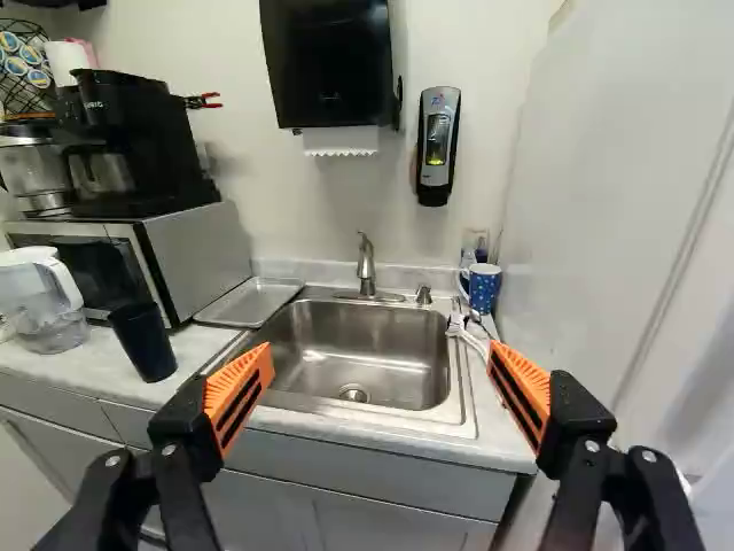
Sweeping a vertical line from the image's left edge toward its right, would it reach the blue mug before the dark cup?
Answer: no
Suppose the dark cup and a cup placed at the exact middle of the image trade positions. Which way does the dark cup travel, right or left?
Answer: right
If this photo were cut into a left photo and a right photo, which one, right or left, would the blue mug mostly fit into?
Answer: right
